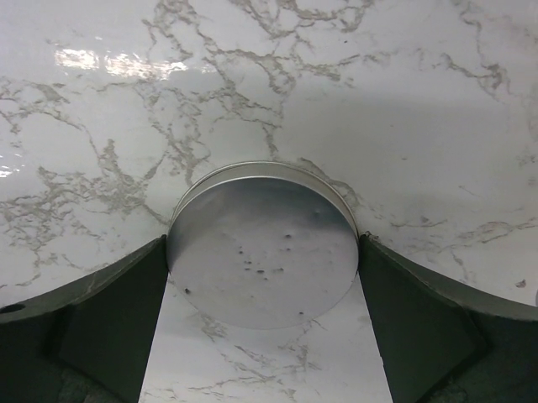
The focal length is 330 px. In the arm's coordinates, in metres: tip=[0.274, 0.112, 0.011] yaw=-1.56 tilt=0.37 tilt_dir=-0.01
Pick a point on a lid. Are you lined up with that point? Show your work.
Lid: pixel (262, 253)
Where the gripper would land: (263, 248)
Gap right in the image ≈ 0.000 m
Gap up in the image ≈ 0.004 m
Image right, in the arm's axes = (cos(yaw), sin(yaw)) = (cos(-1.56), sin(-1.56)) = (0.011, -1.000)
Image up, in the arm's axes = (-sin(yaw), cos(yaw)) = (1.000, 0.011)
Move = gap right × image right + gap up × image up = 0.000 × (0.011, -1.000) + 0.004 × (1.000, 0.011) = (0.004, 0.000) m
New position = tip + move = (0.274, 0.112) + (0.004, 0.000) = (0.278, 0.112) m
Length of the move = √(0.004² + 0.000²) = 0.004 m
Lined up (within 0.02 m)? 0.004 < 0.02, so yes
